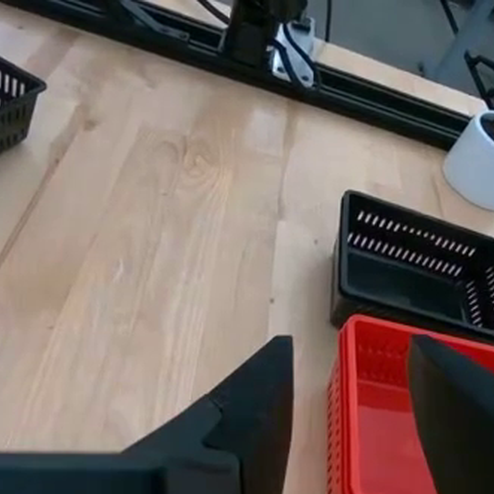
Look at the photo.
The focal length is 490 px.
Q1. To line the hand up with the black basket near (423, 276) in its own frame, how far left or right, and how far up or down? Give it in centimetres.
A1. 10.0 centimetres right, 10.5 centimetres down

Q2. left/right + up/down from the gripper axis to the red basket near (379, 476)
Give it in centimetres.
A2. 3.9 centimetres right, 17.5 centimetres down

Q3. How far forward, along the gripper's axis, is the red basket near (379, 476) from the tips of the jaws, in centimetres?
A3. Approx. 14.7 centimetres

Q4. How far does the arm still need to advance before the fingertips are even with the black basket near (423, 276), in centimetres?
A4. Approx. 32.1 centimetres

